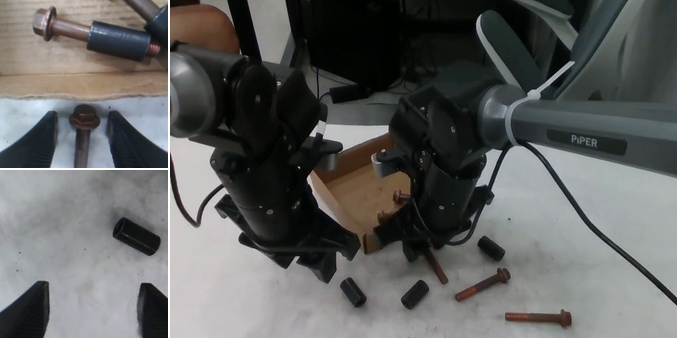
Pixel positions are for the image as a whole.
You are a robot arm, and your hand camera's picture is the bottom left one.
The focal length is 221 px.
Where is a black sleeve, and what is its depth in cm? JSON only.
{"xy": [135, 236], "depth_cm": 16.0}
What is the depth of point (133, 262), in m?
0.18
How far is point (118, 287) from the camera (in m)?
0.19
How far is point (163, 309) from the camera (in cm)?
8.9
